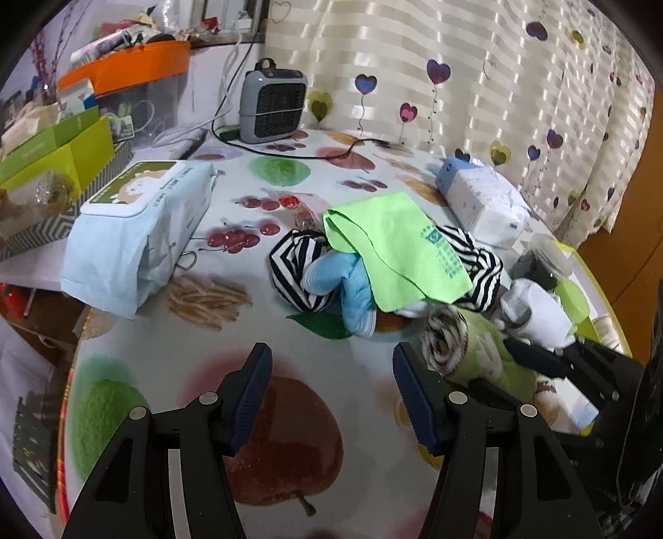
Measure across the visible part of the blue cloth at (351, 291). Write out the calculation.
Actual size ≈ 5.0 cm
Edges: (317, 259), (376, 314)
Apparent size = sqrt((376 - 317)^2 + (314 - 259)^2) = 81 px
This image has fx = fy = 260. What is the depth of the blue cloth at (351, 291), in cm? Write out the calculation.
Distance = focal length * actual size / apparent size = 260 * 5.0 / 81 = 16.0 cm
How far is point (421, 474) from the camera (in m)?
0.117
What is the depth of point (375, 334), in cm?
17.9
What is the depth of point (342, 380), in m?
0.153
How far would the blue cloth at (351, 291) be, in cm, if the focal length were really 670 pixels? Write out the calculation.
Distance = focal length * actual size / apparent size = 670 * 5.0 / 81 = 41.4 cm
